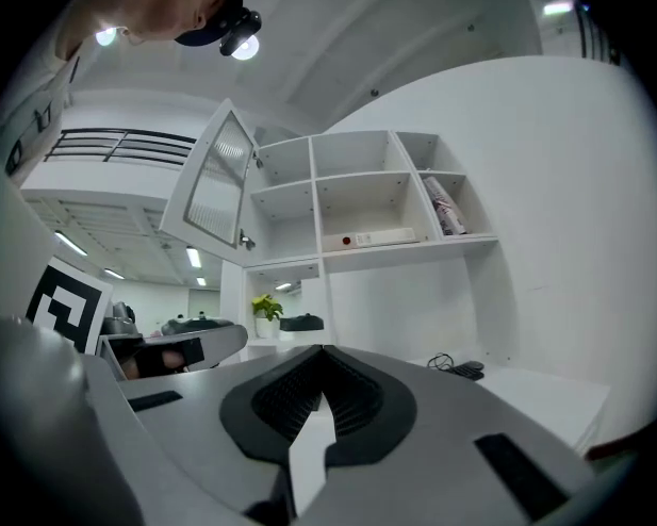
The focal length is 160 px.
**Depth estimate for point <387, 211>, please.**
That's 78.9cm.

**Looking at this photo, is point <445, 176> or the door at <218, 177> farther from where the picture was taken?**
Probably point <445, 176>.

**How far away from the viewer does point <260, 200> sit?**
Roughly 66.1cm.

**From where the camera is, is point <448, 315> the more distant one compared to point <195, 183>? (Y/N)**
Y.

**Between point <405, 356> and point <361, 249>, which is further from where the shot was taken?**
Point <405, 356>.

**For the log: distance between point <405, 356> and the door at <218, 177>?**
Roughly 130.3cm in a straight line.

